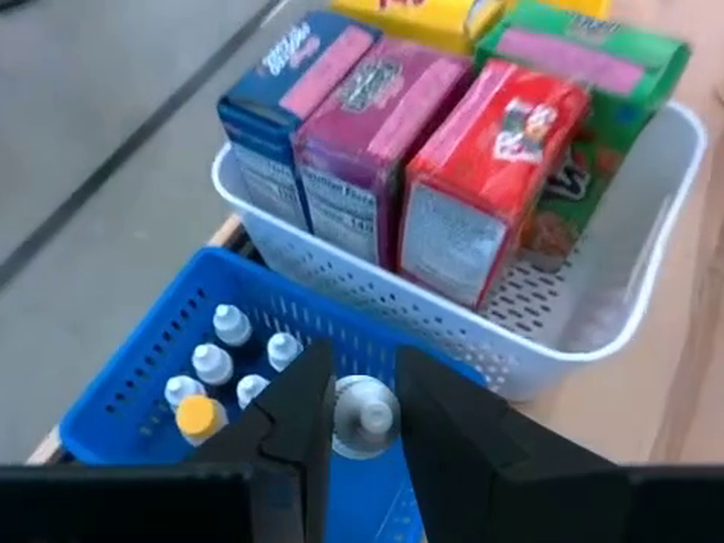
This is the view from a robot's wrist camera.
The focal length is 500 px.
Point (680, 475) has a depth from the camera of 3.7 cm.
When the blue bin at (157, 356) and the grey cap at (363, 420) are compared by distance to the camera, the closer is the grey cap.
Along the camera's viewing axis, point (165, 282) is 127.2 cm out.
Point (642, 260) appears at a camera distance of 20.7 cm.
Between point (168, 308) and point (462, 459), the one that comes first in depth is point (462, 459).
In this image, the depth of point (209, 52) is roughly 177.7 cm.
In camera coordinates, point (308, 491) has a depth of 6.1 cm.
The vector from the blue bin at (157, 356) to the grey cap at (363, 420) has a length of 16.9 cm.
